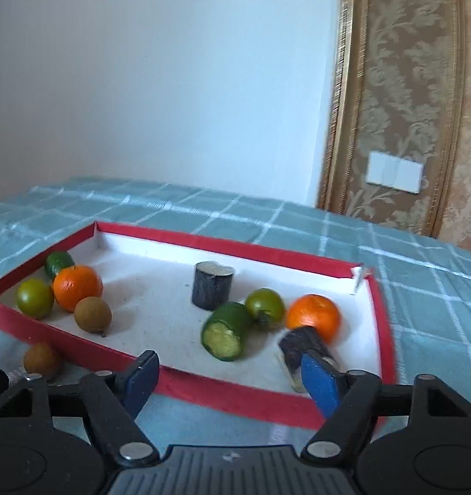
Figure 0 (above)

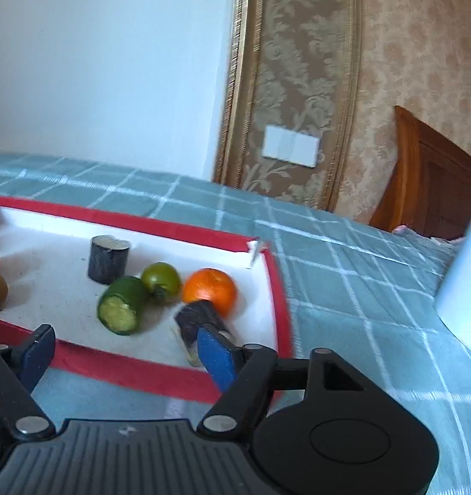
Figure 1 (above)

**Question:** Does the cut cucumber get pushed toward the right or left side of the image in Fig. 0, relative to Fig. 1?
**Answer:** right

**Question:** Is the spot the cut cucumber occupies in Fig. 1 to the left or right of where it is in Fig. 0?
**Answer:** left

